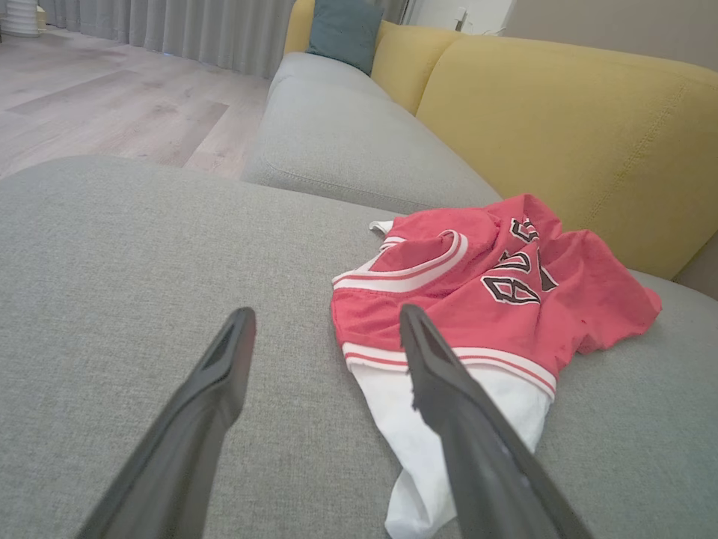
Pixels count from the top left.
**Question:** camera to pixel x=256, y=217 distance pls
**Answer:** I'd say 36 cm.

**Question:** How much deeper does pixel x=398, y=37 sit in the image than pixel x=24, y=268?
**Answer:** Something like 192 cm.

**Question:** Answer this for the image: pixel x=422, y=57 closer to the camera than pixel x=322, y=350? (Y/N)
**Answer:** N

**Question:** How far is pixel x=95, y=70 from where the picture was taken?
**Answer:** It's about 207 cm away.

